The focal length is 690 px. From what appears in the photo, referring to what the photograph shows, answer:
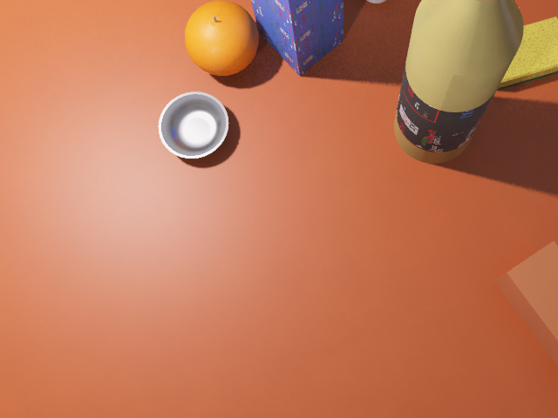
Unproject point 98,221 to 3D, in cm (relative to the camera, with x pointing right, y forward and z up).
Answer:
(-20.5, 78.8, -1.4)

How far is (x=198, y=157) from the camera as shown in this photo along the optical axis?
77.2 cm

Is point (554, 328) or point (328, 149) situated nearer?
point (554, 328)

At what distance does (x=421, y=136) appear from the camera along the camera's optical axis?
0.70 m

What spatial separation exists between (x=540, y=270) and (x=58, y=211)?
52.8cm

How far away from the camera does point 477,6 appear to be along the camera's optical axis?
494 mm

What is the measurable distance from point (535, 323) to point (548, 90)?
0.27 m

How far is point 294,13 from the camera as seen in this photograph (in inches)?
26.44

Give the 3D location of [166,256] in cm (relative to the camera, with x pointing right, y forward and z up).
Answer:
(-12.5, 77.0, -5.3)

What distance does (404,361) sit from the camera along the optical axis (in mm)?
719

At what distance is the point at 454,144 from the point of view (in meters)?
0.71

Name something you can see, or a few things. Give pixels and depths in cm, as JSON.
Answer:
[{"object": "sponge", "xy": [540, 53], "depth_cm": 76.0}, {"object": "bowl", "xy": [193, 124], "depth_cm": 80.0}]

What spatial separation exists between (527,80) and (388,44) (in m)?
0.16

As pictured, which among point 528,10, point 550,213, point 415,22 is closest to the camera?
point 415,22

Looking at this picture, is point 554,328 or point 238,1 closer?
point 554,328

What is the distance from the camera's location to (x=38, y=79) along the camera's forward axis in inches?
32.96

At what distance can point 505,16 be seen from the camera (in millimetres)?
511

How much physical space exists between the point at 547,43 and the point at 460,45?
293 mm
